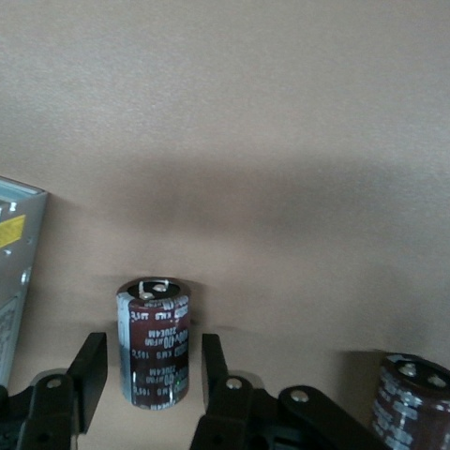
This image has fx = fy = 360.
From the image, estimate how long the upright electrolytic capacitor at (x=153, y=341) really is. I need it in m. A rough figure will do.
=> approx. 0.05m
open gripper how much for the upright electrolytic capacitor at (x=153, y=341) (m)? A rough figure will do.
=> approx. 0.03m
